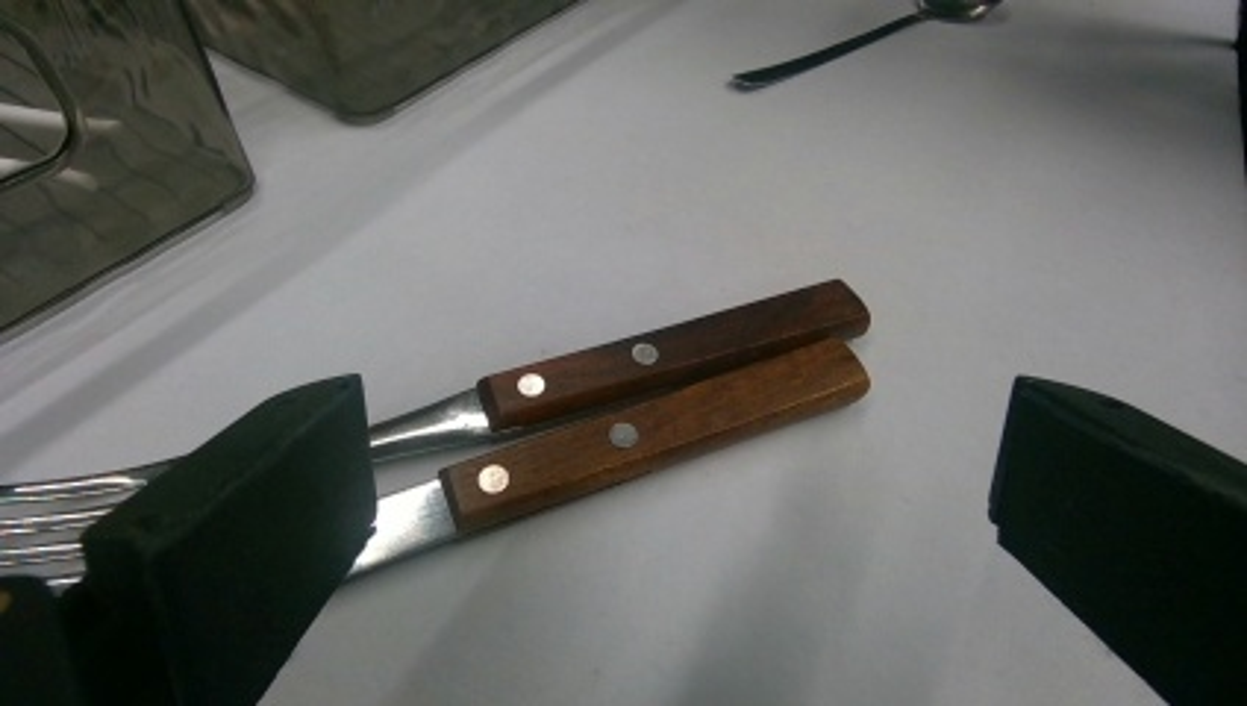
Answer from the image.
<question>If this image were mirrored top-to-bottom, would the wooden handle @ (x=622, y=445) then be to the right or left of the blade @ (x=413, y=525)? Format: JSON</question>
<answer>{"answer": "right"}</answer>
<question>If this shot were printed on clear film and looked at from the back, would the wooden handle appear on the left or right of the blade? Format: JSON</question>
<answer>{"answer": "left"}</answer>
